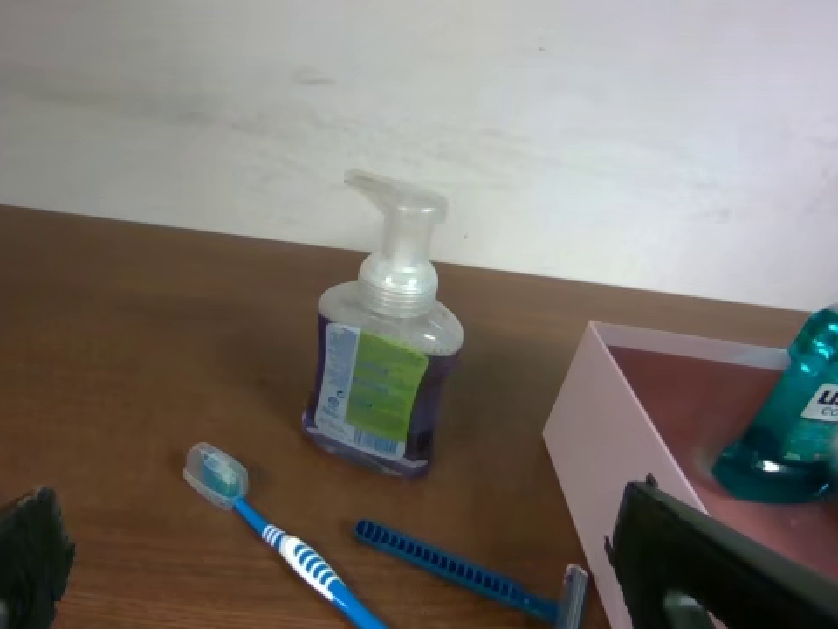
Query: how much left or right till im lined up with the blue-and-white toothbrush at 213,470
I need it in metres.
Result: For the blue-and-white toothbrush at 213,470: 0.071 meters left.
Query: Can you confirm the jaws are lined up with the bottle at 388,331 to within 0.05 meters? Return a boolean.
Result: False
